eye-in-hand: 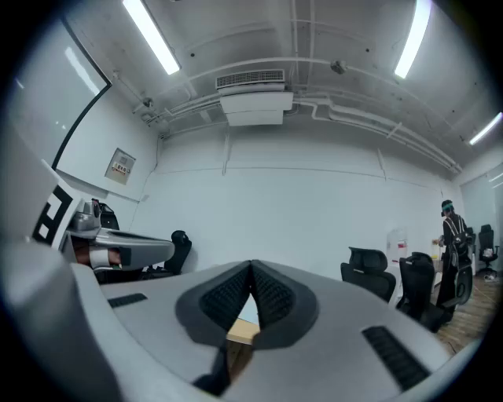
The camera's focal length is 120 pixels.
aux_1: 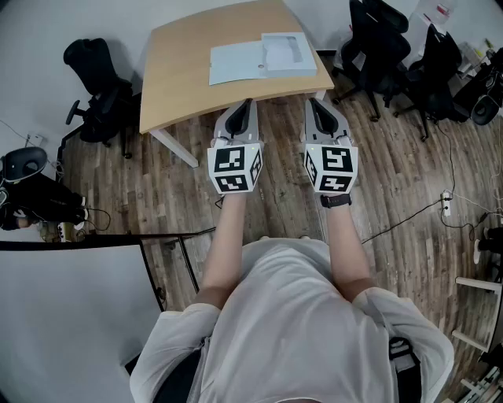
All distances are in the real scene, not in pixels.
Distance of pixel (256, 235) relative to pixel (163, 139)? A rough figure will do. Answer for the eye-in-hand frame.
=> about 2.9 m
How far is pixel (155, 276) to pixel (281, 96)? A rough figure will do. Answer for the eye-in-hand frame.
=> about 2.7 m
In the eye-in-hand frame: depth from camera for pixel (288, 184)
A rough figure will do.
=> about 1.6 m
